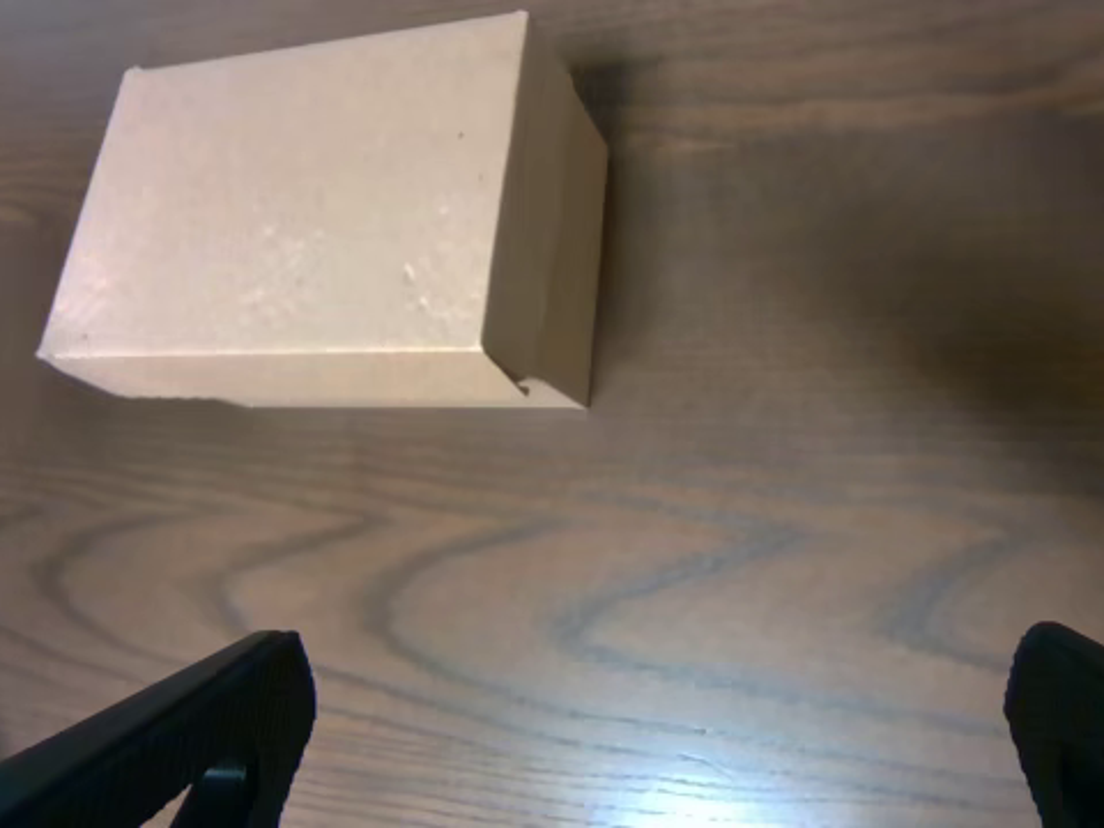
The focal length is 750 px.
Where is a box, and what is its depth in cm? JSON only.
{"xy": [339, 242], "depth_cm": 26.7}
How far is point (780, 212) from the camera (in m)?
0.338
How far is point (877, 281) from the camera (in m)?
0.319
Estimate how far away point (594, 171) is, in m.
0.344
